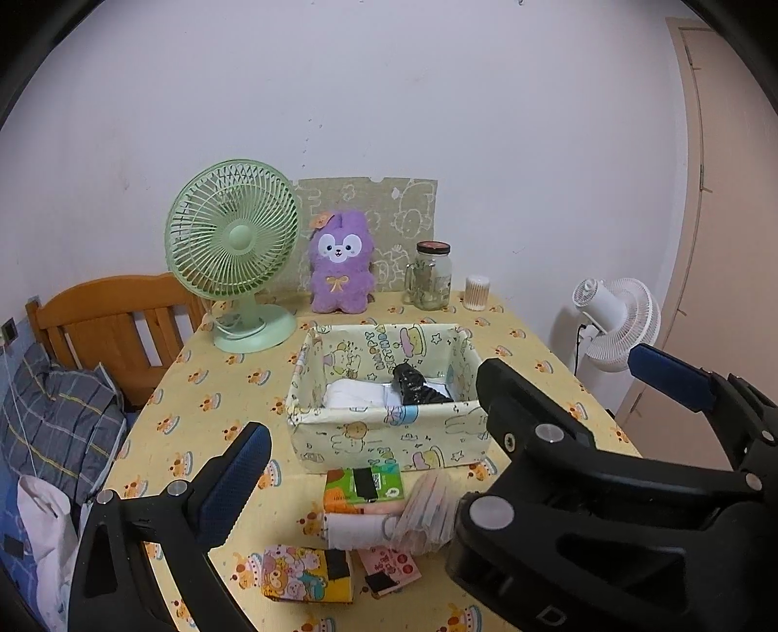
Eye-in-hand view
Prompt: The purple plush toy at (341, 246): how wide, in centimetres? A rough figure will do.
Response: 12 cm

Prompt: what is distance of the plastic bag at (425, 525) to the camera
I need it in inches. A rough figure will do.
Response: 8 in

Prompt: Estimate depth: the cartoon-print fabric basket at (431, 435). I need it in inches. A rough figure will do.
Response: 10 in

